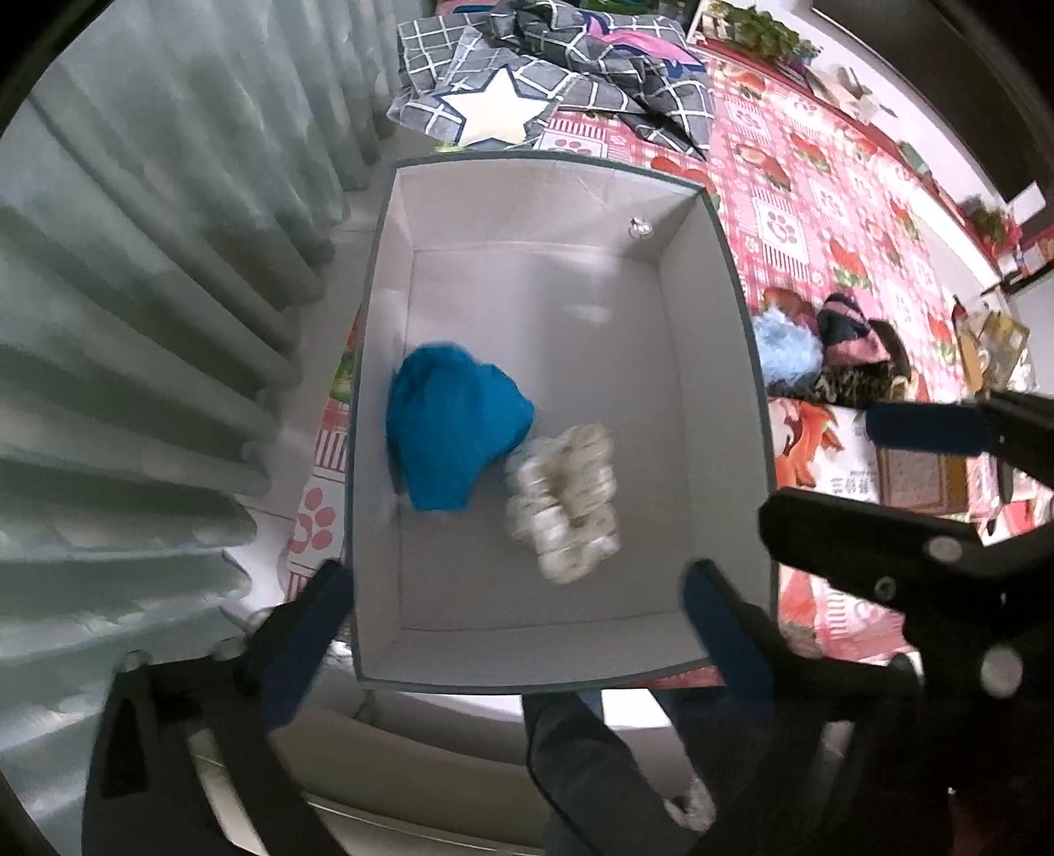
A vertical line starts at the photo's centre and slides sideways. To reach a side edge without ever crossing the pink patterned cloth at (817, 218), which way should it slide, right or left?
Left.
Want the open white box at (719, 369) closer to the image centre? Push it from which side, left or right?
Right.
